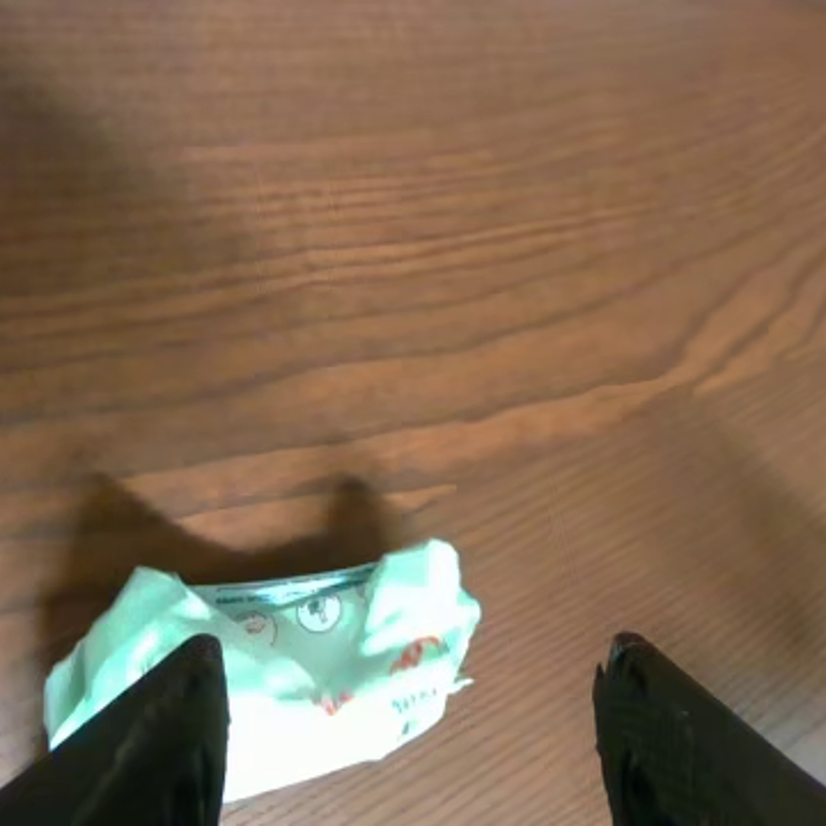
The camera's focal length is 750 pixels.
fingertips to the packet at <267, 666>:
8.5 centimeters
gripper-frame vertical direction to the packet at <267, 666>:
down
